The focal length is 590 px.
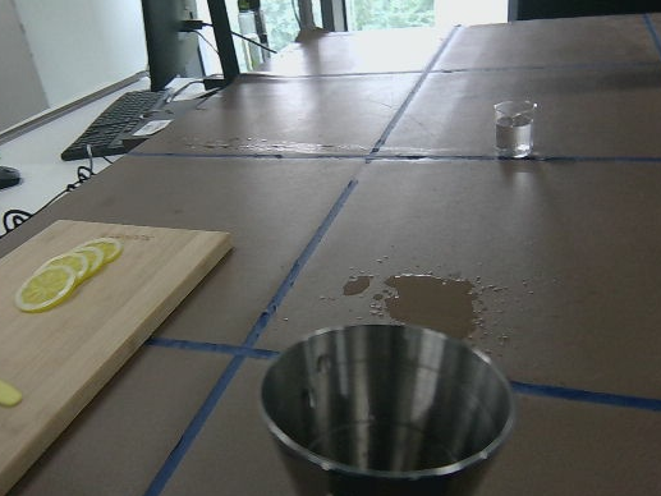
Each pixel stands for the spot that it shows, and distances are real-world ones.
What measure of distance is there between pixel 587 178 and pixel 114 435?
514 mm

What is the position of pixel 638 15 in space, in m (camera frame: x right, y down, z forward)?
(0.559, -0.422, 1.085)

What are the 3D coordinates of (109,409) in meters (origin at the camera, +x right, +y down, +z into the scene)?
(-0.166, 0.121, 0.443)

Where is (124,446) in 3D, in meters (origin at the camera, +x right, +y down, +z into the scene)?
(-0.143, 0.138, 0.410)

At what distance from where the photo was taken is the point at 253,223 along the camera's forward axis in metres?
0.653

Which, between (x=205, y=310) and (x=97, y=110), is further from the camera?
(x=97, y=110)

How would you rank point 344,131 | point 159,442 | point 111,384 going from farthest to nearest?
point 344,131
point 111,384
point 159,442

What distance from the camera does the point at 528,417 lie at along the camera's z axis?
0.381 metres

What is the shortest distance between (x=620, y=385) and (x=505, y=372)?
0.073 m

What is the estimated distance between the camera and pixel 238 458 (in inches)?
15.31

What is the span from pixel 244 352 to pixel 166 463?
0.110 meters

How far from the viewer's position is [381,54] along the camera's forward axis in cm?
112.6

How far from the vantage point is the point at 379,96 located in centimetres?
93.3

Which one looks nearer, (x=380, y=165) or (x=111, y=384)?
(x=111, y=384)

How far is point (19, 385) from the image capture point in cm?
45.3

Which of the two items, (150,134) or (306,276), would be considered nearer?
(306,276)

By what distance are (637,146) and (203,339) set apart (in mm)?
516

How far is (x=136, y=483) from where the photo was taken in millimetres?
383

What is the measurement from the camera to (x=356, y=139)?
2.640 feet

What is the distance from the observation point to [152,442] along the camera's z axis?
410 millimetres

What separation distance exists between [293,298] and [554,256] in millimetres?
232

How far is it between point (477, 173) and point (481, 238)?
134mm

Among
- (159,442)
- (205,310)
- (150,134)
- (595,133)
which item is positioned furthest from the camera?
(150,134)
